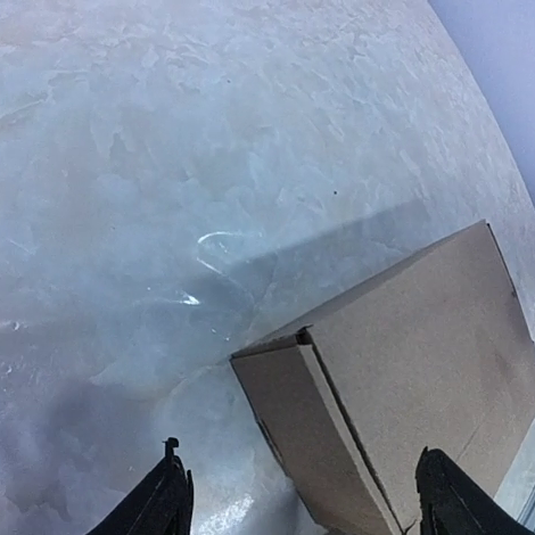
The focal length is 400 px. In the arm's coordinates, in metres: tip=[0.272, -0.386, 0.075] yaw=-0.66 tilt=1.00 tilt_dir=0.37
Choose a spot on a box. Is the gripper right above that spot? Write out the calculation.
Box: at (417, 359)
Going straight down, the gripper lands at: (196, 452)
Error right in the image ≈ 0.073 m
Error up in the image ≈ 0.036 m
Image right, in the arm's axes = (cos(yaw), sin(yaw)) = (cos(-0.66), sin(-0.66)) = (0.790, -0.613)
Image up, in the arm's axes = (-sin(yaw), cos(yaw)) = (0.613, 0.790)
Move = error right × image right + error up × image up = 0.073 × (0.790, -0.613) + 0.036 × (0.613, 0.790) = (0.080, -0.016) m
New position = tip + move = (0.272, -0.386) + (0.080, -0.016) = (0.352, -0.402) m
Distance to move = √(0.080² + (-0.016)²) = 0.082 m
Lined up (within 0.02 m)? 0.082 ≥ 0.02, so no
